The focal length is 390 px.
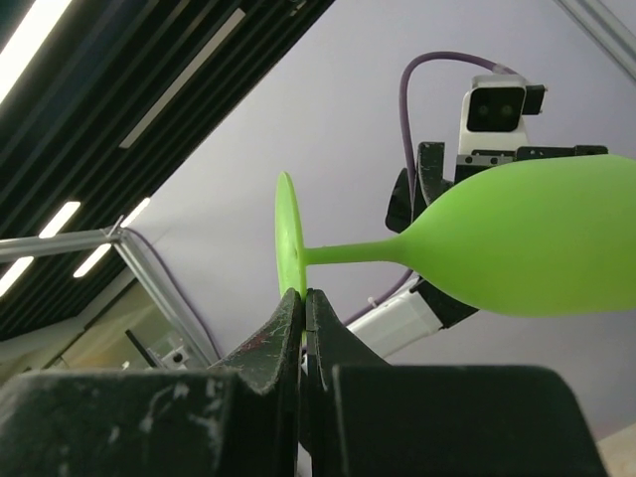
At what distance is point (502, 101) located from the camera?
317mm

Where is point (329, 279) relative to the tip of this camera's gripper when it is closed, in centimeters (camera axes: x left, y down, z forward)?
(-2.7, 5.8, 65.5)

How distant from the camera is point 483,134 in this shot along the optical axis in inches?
13.21

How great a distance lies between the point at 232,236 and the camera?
2.902 feet

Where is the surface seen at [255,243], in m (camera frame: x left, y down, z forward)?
(0.138, 0.005, 0.867)

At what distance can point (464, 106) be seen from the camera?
0.33 metres

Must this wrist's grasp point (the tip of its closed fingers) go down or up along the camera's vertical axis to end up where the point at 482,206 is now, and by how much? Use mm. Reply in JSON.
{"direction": "up", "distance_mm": 34}

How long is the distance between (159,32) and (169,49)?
14.7 cm

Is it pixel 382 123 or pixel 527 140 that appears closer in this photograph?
pixel 527 140

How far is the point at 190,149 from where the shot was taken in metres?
3.01

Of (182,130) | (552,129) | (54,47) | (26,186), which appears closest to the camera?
(552,129)

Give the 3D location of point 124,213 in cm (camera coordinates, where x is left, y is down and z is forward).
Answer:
(155.9, -23.1, 312.6)

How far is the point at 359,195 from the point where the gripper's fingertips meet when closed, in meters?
0.65

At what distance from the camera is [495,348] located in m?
0.76

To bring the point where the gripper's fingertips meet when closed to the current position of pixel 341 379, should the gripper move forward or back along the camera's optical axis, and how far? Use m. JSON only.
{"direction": "back", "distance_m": 0.114}

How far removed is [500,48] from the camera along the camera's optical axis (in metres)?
0.68

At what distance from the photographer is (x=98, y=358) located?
4.17 m

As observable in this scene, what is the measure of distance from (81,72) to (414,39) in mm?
1757

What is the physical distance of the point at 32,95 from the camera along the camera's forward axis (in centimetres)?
176.2

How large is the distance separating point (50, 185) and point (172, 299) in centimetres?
194.0

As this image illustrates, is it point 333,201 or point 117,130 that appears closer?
point 333,201

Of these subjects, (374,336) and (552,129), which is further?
(552,129)

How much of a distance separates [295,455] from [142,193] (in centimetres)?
333.4

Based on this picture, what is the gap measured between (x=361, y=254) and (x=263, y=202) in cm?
71.1

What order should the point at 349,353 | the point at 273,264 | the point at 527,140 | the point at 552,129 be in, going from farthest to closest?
1. the point at 273,264
2. the point at 552,129
3. the point at 527,140
4. the point at 349,353

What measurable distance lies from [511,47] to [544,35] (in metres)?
0.05

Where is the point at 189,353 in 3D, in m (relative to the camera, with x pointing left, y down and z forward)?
(0.308, 0.267, 0.930)
